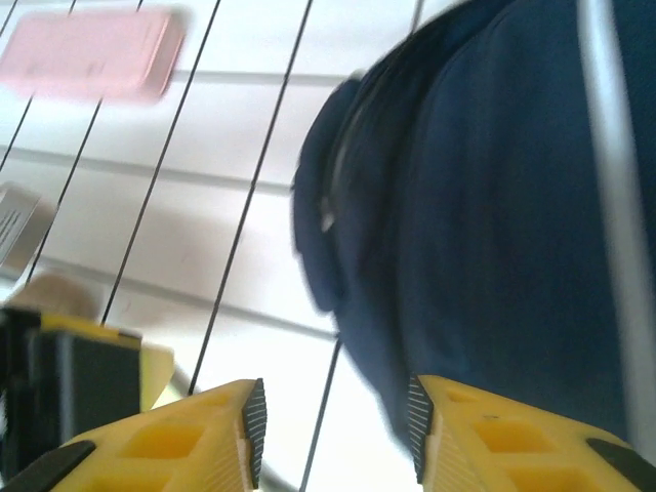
Looking through the camera, the point at x=99, y=454 is about 61 millimeters away.
Looking through the camera, the point at x=82, y=318 is about 336 millimeters away.
Looking through the camera, the point at x=222, y=368 is about 290 millimeters away.
Looking through the camera, the point at x=133, y=83 is about 364 millimeters away.
Looking through the camera, the point at x=140, y=449 is about 67 millimeters away.
Looking through the camera, the point at x=436, y=107 is about 221 millimeters away.
From the point at x=133, y=83 to the point at x=202, y=33 it is 83 millimeters.
In camera coordinates, the point at x=202, y=33 has a depth of 387 millimeters.
